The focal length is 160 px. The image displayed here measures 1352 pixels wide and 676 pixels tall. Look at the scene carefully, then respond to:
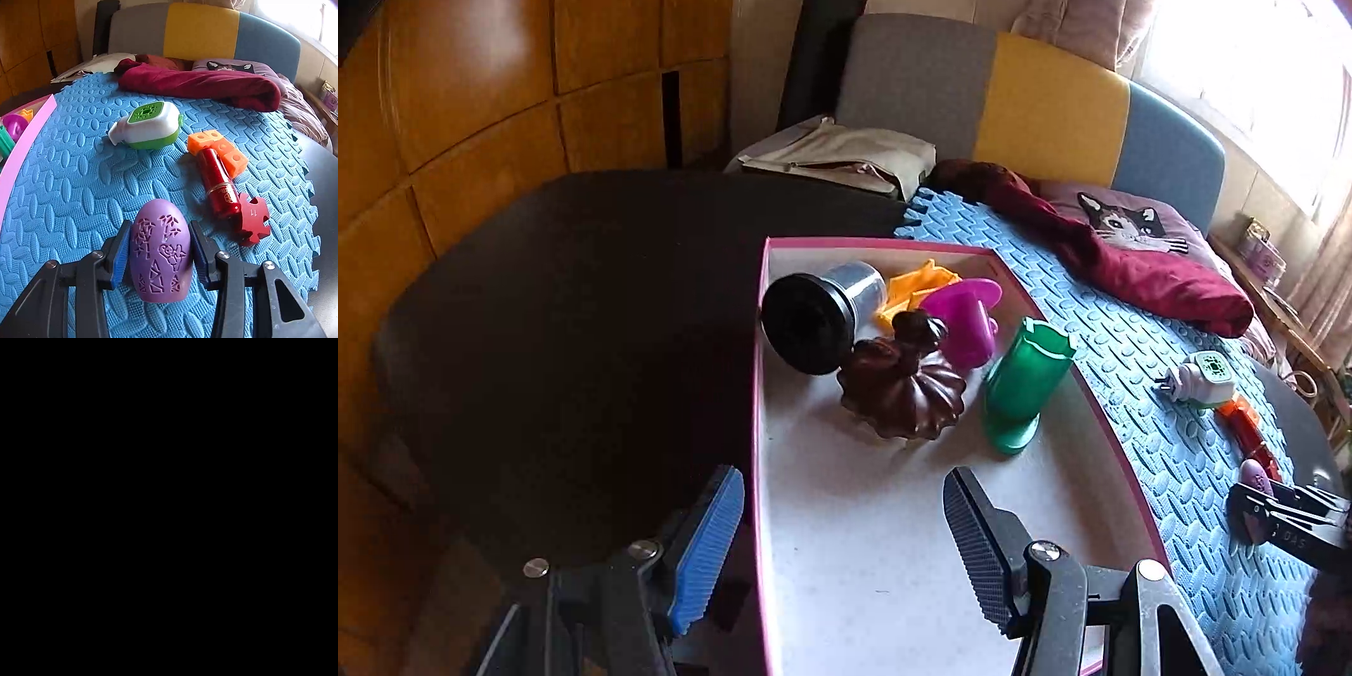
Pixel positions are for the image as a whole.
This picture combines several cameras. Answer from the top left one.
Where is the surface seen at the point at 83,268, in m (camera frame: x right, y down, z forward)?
(-0.040, 0.047, 0.057)

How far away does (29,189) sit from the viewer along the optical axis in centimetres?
13.4

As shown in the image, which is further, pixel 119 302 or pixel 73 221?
pixel 73 221

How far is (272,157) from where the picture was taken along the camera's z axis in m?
0.20

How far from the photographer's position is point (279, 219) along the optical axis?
13.7cm

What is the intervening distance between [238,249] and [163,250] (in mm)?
75

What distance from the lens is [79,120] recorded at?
0.21 metres

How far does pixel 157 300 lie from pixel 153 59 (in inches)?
24.17

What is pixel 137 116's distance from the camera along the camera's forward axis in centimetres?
15.4

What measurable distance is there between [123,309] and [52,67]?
1.42m

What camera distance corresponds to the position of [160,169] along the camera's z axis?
16.3cm

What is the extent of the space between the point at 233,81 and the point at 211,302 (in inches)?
11.70

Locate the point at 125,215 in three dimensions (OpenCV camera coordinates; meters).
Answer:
(-0.037, 0.040, 0.130)

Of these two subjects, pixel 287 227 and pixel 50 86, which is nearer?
pixel 287 227

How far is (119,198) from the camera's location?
5.52 inches

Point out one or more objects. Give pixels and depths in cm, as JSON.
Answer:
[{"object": "red cylinder", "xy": [219, 184], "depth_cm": 12.7}, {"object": "purple egg-shaped case", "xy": [161, 257], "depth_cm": 8.4}, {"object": "blue foam mat", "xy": [73, 187], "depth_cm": 14.2}, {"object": "dark red cloth", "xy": [202, 83], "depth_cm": 24.8}]

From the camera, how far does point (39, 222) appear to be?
112 mm

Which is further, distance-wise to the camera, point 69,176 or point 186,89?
point 186,89
